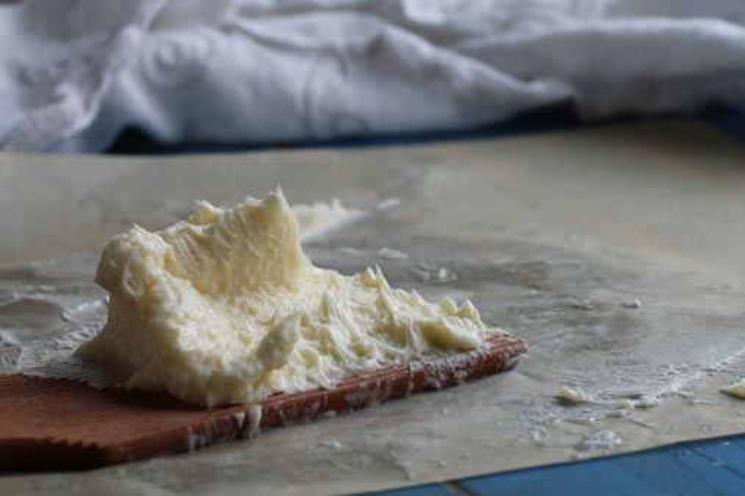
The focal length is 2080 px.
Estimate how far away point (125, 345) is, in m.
0.529
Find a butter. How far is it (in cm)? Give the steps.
Location: (256, 310)
Opposite edges: (109, 298), (497, 330)
Size in pixels = √((497 - 109)² + (330 - 298)²) = 389 px
Real size ≈ 10.0 cm
Depth = focal length · real size / size in pixels = 2080 · 10.0 / 389 = 53.5 cm
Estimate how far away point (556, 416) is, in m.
0.525
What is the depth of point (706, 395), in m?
0.539
